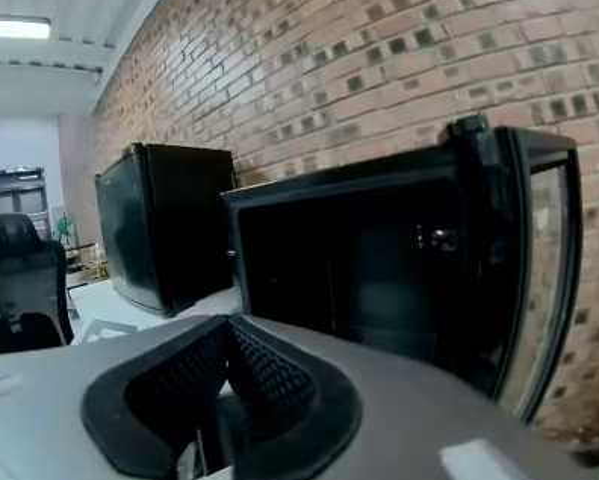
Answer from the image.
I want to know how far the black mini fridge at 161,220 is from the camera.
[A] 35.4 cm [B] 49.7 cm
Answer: [B]
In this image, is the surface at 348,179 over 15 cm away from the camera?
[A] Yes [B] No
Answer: [A]
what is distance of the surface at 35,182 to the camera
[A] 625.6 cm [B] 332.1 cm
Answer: [B]
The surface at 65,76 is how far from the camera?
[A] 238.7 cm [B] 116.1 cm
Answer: [B]
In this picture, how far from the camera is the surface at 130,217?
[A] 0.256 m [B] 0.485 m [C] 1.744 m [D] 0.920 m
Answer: [B]
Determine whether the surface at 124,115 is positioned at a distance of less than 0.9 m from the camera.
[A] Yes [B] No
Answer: [B]
